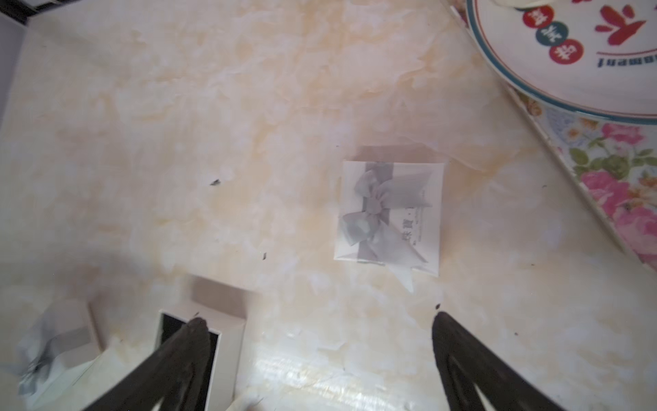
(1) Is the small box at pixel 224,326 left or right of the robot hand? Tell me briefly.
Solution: The answer is left.
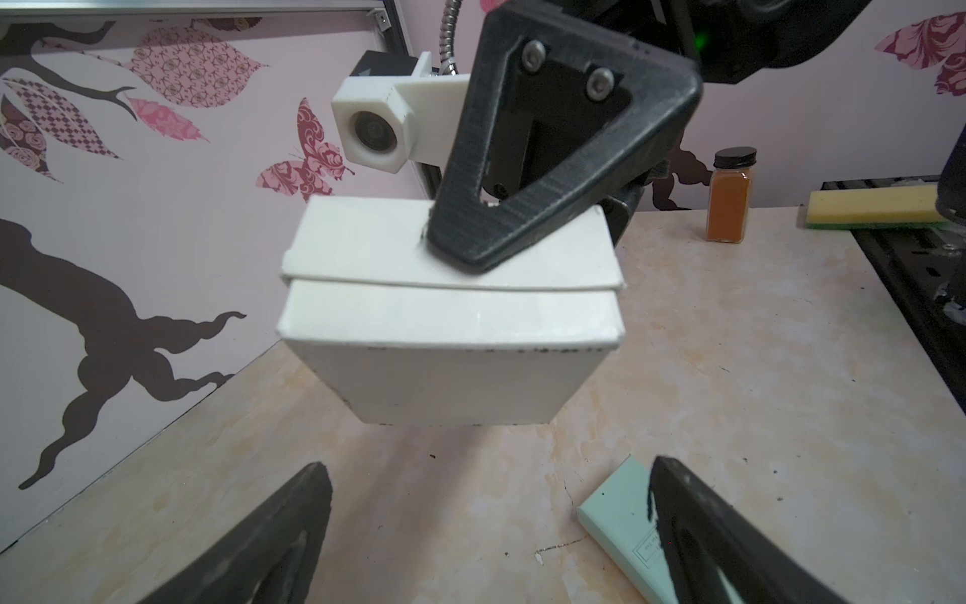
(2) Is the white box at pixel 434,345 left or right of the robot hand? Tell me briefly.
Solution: The answer is left.
